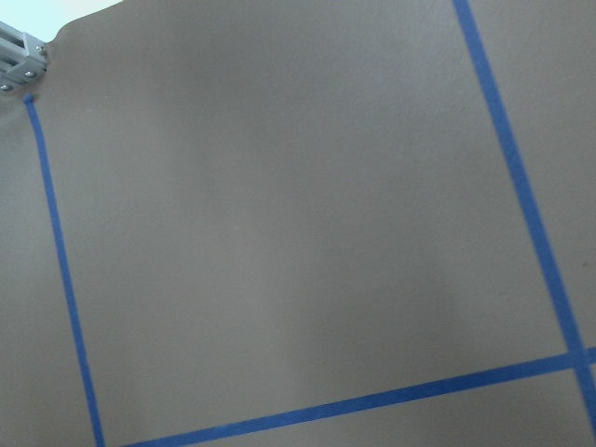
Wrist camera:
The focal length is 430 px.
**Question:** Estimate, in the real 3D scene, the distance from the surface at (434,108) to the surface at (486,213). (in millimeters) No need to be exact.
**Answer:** roughly 87 millimetres

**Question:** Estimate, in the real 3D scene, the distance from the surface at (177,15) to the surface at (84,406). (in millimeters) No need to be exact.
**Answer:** roughly 371 millimetres

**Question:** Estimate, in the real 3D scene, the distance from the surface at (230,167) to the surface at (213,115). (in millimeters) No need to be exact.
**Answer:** roughly 49 millimetres

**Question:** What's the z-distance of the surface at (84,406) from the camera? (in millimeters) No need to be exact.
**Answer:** roughly 398 millimetres

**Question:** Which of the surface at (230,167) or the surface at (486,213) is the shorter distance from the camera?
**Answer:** the surface at (486,213)

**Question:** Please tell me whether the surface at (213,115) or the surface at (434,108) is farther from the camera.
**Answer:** the surface at (213,115)

